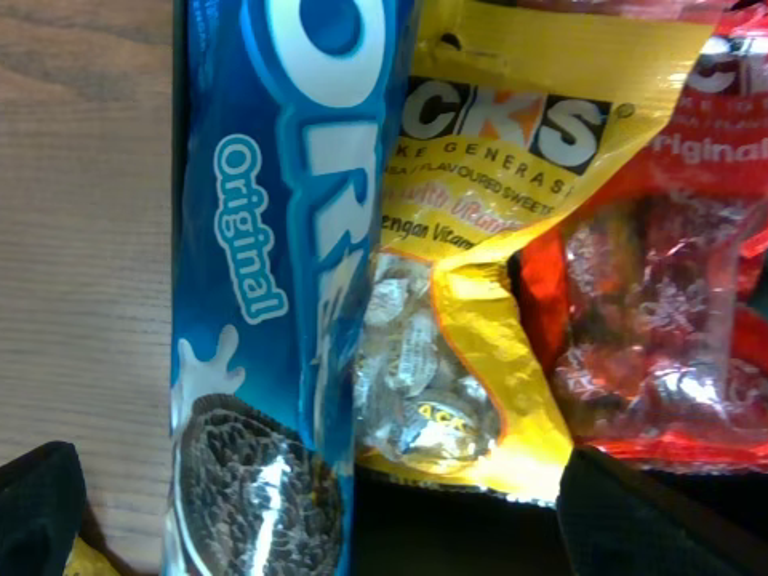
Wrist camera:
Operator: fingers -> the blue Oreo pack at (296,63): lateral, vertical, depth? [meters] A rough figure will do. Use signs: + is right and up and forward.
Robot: [0.00, 0.07, 0.03]
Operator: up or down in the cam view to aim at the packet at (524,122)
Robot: up
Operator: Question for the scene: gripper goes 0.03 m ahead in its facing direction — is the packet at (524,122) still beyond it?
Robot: yes
